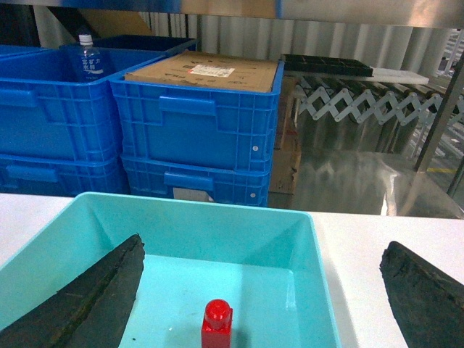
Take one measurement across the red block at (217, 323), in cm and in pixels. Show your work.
Real span ≈ 3.1 cm
Opposite edges: (202, 323), (231, 323)
Span in pixels = 231 - 202 = 29 px
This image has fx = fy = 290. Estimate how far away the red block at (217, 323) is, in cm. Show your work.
Depth = focal length · real span / span in pixels = 290 · 3.1 / 29 = 31.0 cm
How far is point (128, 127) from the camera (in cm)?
58.0
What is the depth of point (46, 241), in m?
0.331
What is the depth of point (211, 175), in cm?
59.6
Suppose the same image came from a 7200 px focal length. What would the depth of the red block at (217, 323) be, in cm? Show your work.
Depth = focal length · real span / span in pixels = 7200 · 3.1 / 29 = 769.7 cm
